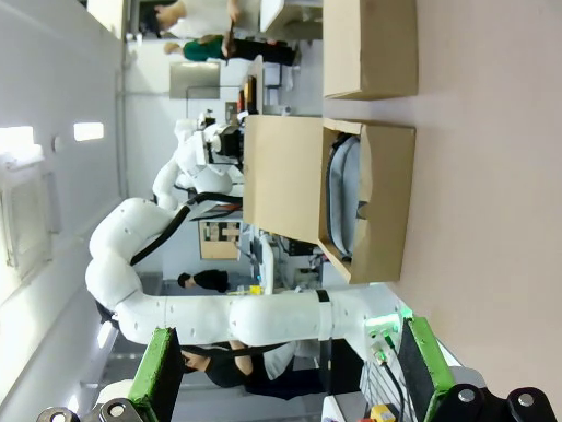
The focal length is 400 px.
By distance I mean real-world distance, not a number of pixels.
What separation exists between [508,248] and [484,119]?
14.1 centimetres

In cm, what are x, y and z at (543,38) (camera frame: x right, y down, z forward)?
(24.1, -16.0, 28.4)

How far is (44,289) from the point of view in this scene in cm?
275.7

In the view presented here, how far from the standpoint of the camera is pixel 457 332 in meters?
0.45

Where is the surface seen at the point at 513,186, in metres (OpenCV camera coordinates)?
(0.233, -0.027, 0.353)

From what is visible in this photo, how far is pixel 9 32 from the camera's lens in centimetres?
221.7

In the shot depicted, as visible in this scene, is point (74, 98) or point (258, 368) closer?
point (258, 368)

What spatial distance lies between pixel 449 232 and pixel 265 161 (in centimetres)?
45.5

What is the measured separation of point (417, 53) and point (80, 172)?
3.94 m

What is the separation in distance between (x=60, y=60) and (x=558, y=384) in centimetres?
404.3

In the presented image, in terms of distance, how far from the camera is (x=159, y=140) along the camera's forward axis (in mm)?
5355

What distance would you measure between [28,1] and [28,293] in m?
2.33

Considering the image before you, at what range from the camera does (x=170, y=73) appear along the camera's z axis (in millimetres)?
5246

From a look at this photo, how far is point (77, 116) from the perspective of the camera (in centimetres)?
363.5

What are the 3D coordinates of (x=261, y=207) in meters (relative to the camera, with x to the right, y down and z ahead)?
(-0.041, -0.008, 0.855)

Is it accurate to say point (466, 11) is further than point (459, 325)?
No

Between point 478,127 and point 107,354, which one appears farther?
point 107,354

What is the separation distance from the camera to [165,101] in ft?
17.35

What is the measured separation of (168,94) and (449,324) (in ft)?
17.85

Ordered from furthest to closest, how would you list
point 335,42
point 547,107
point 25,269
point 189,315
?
point 25,269 → point 189,315 → point 335,42 → point 547,107

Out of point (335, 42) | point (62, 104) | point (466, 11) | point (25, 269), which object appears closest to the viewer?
point (466, 11)

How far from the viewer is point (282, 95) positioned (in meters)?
4.78

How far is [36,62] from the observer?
2.71 m
